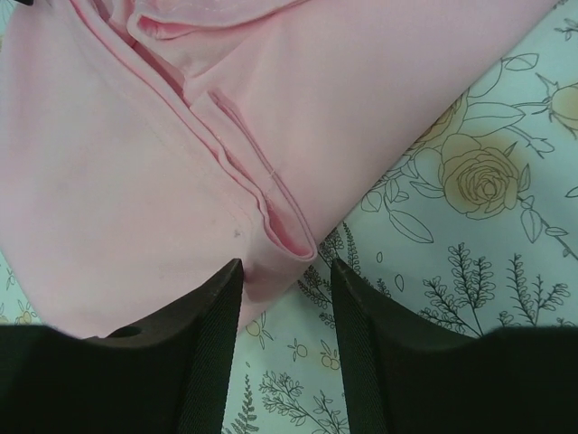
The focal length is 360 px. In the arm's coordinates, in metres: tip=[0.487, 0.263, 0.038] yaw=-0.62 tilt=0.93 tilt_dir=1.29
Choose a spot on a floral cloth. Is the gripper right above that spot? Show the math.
Floral cloth: pixel (464, 234)
Spot straight below the gripper: (286, 266)
Offset right in the image ~ 0.068 m
Offset up in the image ~ 0.014 m
Image right, in the arm's axes = (cos(yaw), sin(yaw)) = (cos(-0.62), sin(-0.62)) = (0.814, -0.581)
Image up, in the arm's axes = (-sin(yaw), cos(yaw)) = (0.581, 0.814)
Move = offset right * image right + offset up * image up = 0.068 * (0.814, -0.581) + 0.014 * (0.581, 0.814) = (0.063, -0.028) m
New position = tip + move = (0.487, 0.263) + (0.063, -0.028) = (0.550, 0.235) m
Distance to move = sqrt(0.063**2 + (-0.028)**2) = 0.069 m
Lined up (within 0.02 m)? 0.069 >= 0.02, so no
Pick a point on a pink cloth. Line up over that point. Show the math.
Pink cloth: pixel (181, 136)
Spot straight below the gripper: (286, 266)
Offset right in the image ~ -0.063 m
Offset up in the image ~ 0.062 m
Image right, in the arm's axes = (cos(yaw), sin(yaw)) = (cos(-0.62), sin(-0.62)) = (0.814, -0.581)
Image up, in the arm's axes = (-sin(yaw), cos(yaw)) = (0.581, 0.814)
Move = offset right * image right + offset up * image up = -0.063 * (0.814, -0.581) + 0.062 * (0.581, 0.814) = (-0.015, 0.087) m
New position = tip + move = (0.487, 0.263) + (-0.015, 0.087) = (0.472, 0.350) m
Distance to move = sqrt((-0.015)**2 + 0.087**2) = 0.088 m
Lined up before the move (within 0.02 m)? 0.088 >= 0.02, so no
